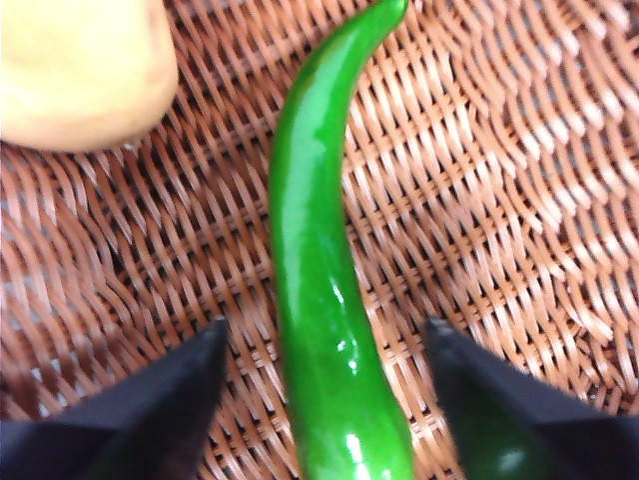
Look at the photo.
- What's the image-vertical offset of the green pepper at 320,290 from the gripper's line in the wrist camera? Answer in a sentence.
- In the wrist camera image, the vertical offset of the green pepper at 320,290 from the gripper's pointing line is 0.016 m up.
